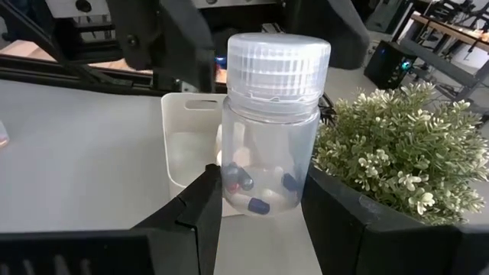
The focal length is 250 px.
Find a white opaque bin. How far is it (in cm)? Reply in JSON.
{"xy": [191, 110], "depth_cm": 41.8}
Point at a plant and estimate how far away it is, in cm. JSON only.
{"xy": [405, 152], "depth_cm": 23.2}
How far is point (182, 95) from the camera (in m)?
0.400
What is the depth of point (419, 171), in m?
0.233
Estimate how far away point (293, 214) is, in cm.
36.6
